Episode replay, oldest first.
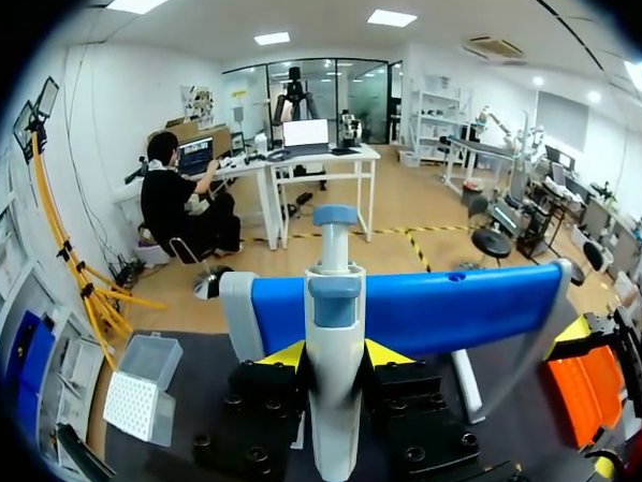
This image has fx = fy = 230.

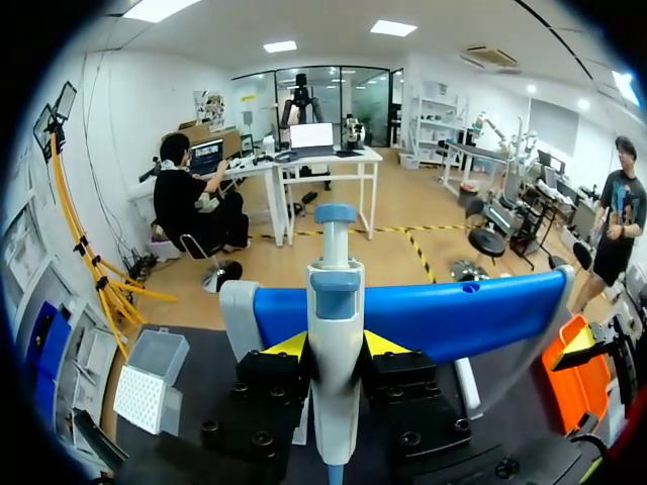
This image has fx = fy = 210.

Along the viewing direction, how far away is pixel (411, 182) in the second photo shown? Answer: About 306 centimetres.
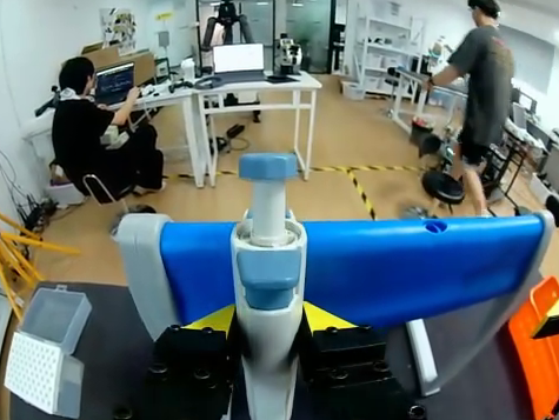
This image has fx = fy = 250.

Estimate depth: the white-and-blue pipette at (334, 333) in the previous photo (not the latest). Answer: About 8 centimetres.
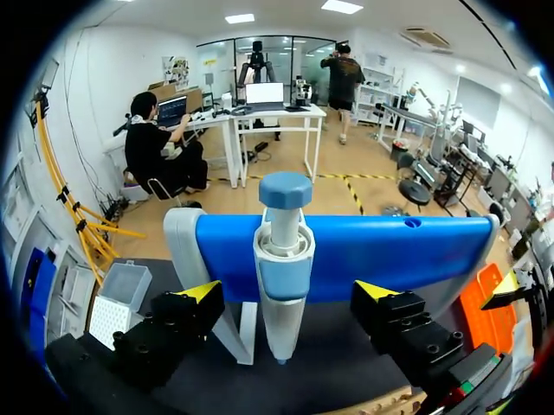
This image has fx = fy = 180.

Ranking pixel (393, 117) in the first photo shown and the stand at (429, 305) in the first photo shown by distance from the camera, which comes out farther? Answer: Pixel (393, 117) in the first photo shown.
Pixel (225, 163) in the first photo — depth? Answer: About 152 centimetres.
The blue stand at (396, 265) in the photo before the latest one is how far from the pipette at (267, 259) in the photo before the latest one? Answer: About 7 centimetres.
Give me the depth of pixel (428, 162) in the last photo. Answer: About 185 centimetres.
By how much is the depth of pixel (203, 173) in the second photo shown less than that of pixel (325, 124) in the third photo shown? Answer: 138 centimetres.
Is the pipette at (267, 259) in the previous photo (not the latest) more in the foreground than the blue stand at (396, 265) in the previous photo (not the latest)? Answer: Yes.
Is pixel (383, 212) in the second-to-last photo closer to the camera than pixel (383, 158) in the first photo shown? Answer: Yes.
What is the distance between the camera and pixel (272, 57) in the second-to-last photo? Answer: About 457 centimetres.
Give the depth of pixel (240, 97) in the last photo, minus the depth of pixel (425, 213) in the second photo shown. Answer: 213 centimetres.
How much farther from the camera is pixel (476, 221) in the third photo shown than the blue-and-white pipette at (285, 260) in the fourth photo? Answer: 5 centimetres.
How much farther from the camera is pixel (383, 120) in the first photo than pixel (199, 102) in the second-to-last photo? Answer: 354 centimetres.
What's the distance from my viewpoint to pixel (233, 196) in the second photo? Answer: About 140 centimetres.
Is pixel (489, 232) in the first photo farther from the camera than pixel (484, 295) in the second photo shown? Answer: Yes.
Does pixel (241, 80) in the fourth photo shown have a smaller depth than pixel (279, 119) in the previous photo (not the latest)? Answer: Yes.
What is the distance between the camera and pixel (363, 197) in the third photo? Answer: About 179 centimetres.
